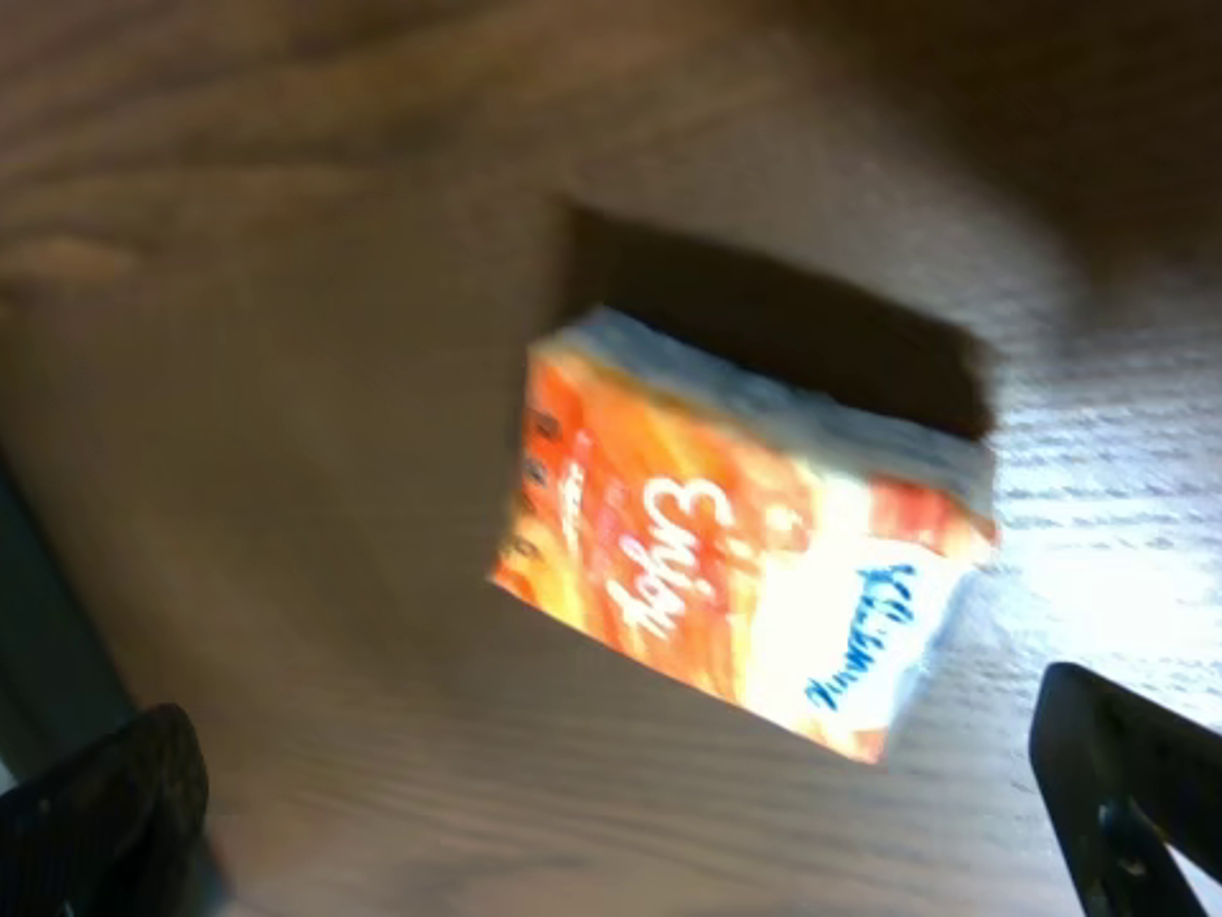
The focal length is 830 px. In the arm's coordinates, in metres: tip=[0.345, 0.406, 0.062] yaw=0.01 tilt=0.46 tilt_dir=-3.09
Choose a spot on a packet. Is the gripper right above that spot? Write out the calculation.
Packet: pixel (752, 533)
Spot straight below the gripper: (696, 606)
Error right in the image: about 0.006 m
Error up in the image: about 0.014 m
Image right, in the arm's axes = (cos(yaw), sin(yaw)) = (cos(0.01), sin(0.01)) = (1.000, 0.010)
Image up, in the arm's axes = (-sin(yaw), cos(yaw)) = (-0.010, 1.000)
Move = error right * image right + error up * image up = 0.006 * (1.000, 0.010) + 0.014 * (-0.010, 1.000) = (0.006, 0.014) m
New position = tip + move = (0.345, 0.406) + (0.006, 0.014) = (0.351, 0.420) m
Distance to move = sqrt(0.006^2 + 0.014^2) = 0.015 m
Lined up (within 0.02 m)? 0.015 < 0.02, so yes
